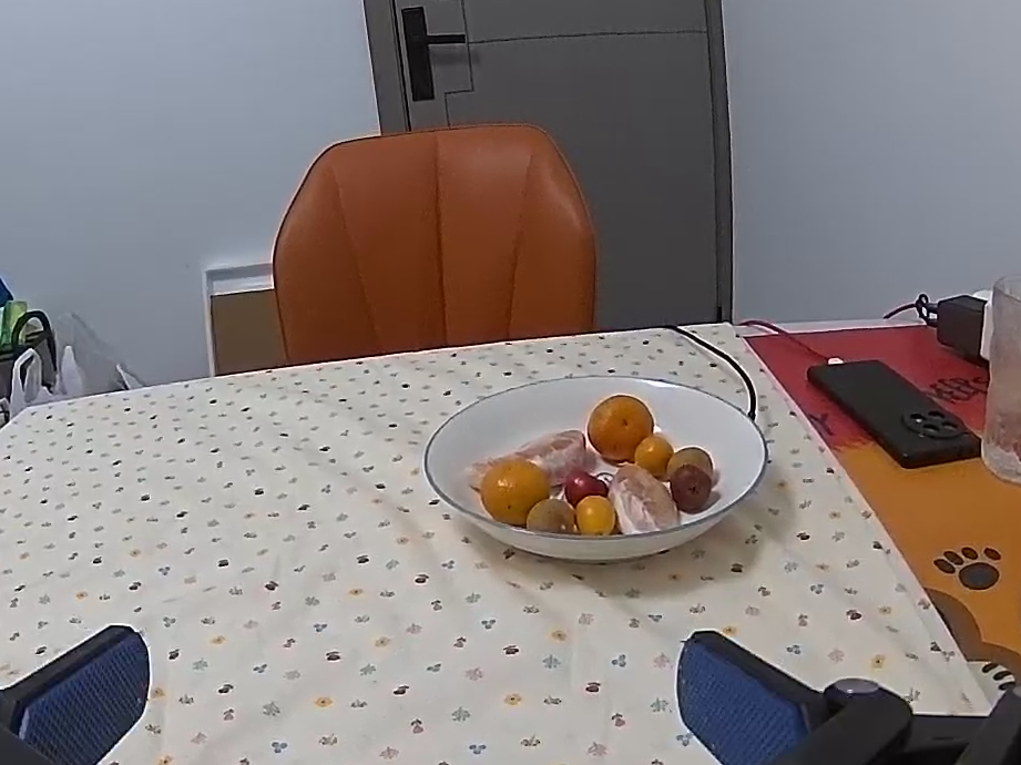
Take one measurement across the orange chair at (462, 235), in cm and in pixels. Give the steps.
Actual size: about 46.7 cm
Endpoints: (272, 257), (592, 221)
Size in pixels = sqrt((592 - 272)^2 + (257 - 221)^2) = 322 px
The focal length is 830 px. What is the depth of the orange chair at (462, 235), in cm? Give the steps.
Distance = focal length * actual size / size in pixels = 830 * 46.7 / 322 = 120.4 cm
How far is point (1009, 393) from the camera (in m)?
0.43
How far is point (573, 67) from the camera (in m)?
1.90
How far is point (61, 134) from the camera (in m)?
1.98
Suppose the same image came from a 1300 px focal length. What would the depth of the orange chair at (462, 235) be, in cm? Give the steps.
Distance = focal length * actual size / size in pixels = 1300 * 46.7 / 322 = 188.5 cm
